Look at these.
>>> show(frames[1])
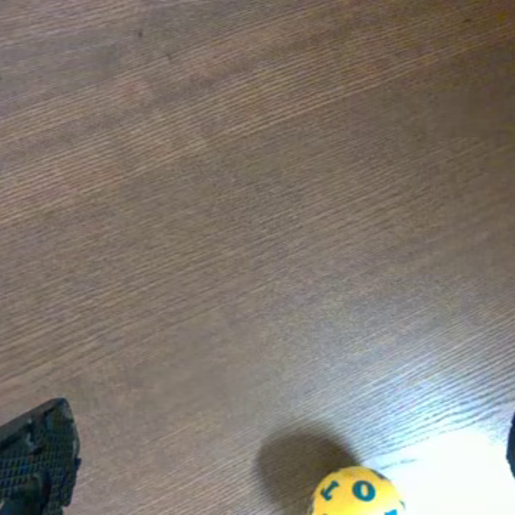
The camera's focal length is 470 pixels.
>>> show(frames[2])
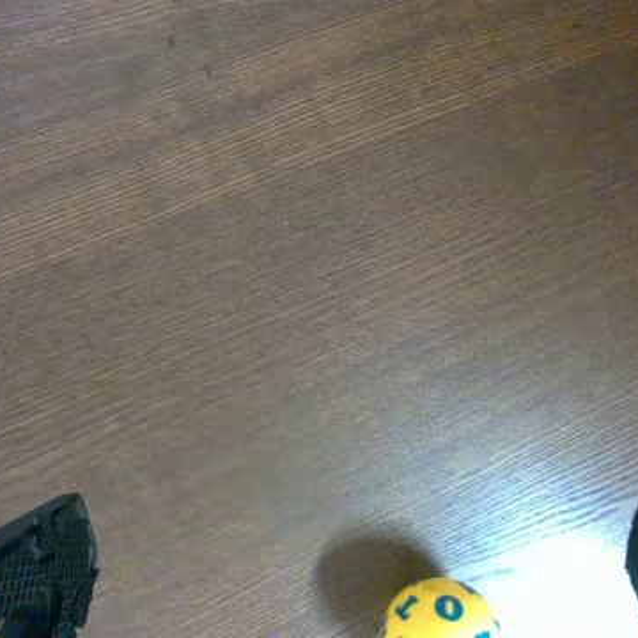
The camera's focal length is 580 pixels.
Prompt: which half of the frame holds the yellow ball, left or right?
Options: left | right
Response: right

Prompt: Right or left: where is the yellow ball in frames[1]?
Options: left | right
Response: right

